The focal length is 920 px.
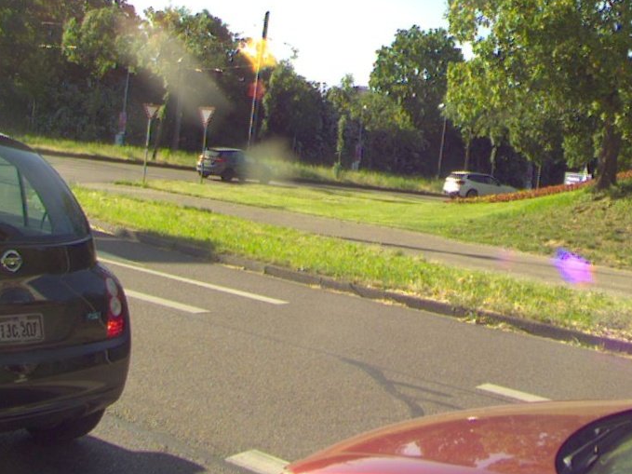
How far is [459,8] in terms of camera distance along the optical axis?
74.1ft

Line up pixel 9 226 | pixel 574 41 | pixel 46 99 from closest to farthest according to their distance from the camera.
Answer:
pixel 9 226 → pixel 574 41 → pixel 46 99

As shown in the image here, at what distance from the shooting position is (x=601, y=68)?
21.2 meters

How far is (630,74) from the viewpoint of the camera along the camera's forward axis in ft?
64.8

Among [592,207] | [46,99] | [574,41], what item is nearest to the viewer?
[574,41]

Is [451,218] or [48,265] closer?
[48,265]

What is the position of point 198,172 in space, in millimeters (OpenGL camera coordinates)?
(-5247, 2842, -41991)

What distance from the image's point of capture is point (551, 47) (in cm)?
2044

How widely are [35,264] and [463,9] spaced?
19394 millimetres

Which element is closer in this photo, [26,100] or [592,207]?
[592,207]

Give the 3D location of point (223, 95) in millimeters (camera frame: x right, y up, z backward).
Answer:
(-7575, 11376, -76464)

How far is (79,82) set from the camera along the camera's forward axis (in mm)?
75794

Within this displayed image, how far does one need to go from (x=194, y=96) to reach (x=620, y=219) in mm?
56648

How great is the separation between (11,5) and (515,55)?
63.1 meters

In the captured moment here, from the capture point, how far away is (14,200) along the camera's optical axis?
164 inches

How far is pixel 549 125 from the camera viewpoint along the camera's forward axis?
40.6 meters

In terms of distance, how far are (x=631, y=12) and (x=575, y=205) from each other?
6295 mm

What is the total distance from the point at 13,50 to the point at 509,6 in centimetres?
6118

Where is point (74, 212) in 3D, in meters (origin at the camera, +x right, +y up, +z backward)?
(-1.16, 0.12, -4.53)

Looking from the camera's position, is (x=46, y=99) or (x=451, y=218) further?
(x=46, y=99)

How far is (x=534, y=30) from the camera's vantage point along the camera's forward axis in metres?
19.5

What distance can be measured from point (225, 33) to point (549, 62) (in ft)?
188

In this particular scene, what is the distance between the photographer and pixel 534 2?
2212 centimetres
